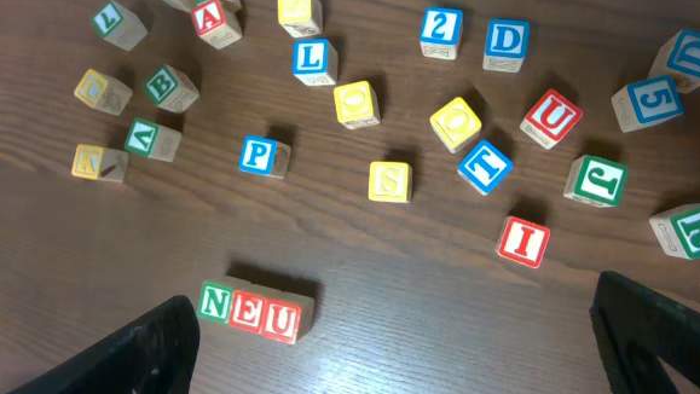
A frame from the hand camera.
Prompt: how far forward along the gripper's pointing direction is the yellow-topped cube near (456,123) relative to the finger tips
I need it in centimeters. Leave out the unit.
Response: 21.6

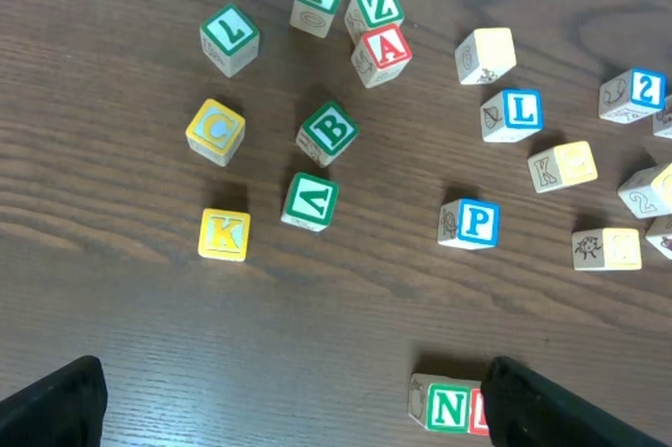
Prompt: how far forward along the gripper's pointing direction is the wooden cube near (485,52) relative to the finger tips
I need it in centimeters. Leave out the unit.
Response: 26.5

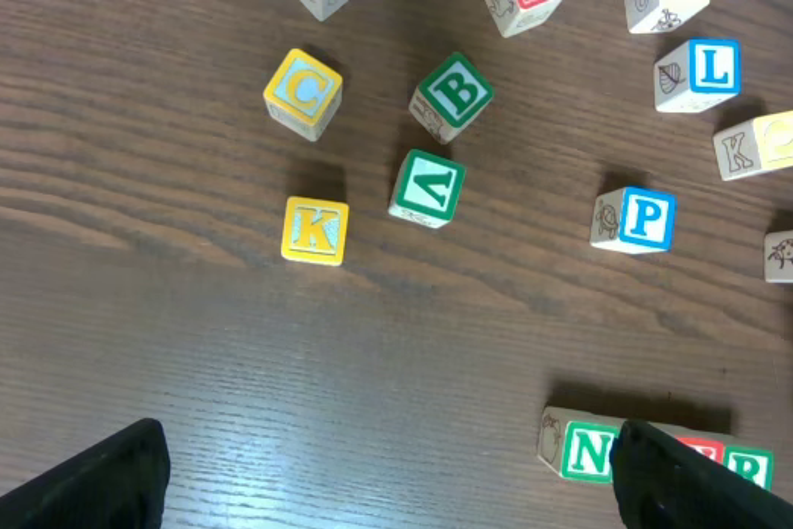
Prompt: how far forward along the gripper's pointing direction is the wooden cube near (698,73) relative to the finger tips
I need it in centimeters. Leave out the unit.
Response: 21.7

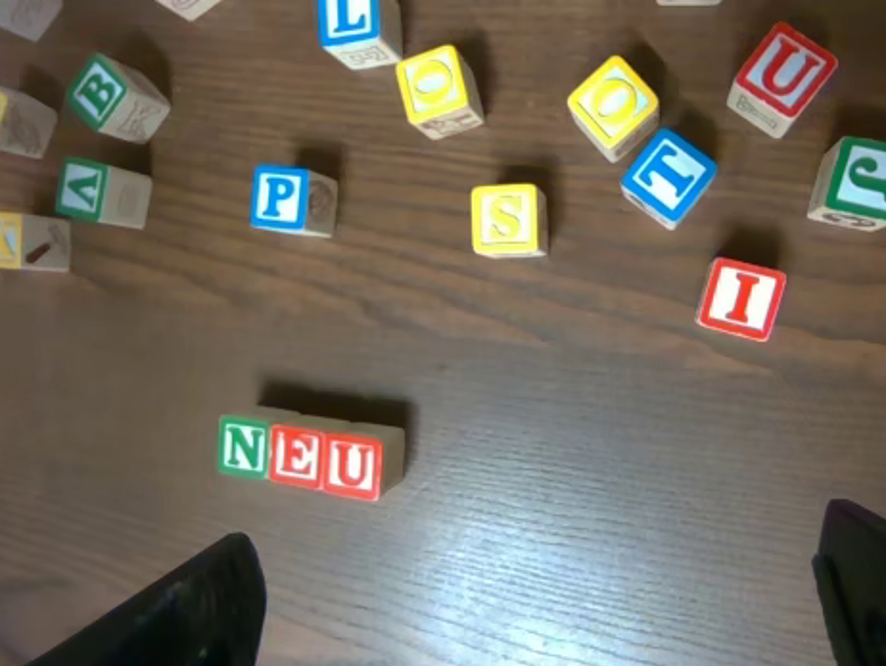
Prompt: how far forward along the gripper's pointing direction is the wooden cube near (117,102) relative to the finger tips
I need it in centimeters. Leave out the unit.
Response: 27.0

